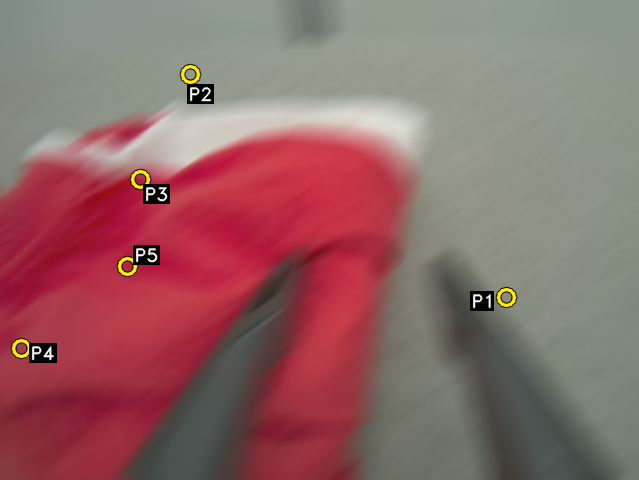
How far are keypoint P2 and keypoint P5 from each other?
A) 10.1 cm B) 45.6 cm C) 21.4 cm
C
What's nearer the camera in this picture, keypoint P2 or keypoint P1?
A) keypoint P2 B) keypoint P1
B
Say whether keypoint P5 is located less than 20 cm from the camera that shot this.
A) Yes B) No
A
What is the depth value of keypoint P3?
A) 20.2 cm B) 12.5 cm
B
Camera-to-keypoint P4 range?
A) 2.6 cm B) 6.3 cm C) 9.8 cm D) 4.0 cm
C
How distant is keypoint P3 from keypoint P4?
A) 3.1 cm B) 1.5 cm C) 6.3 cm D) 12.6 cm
C
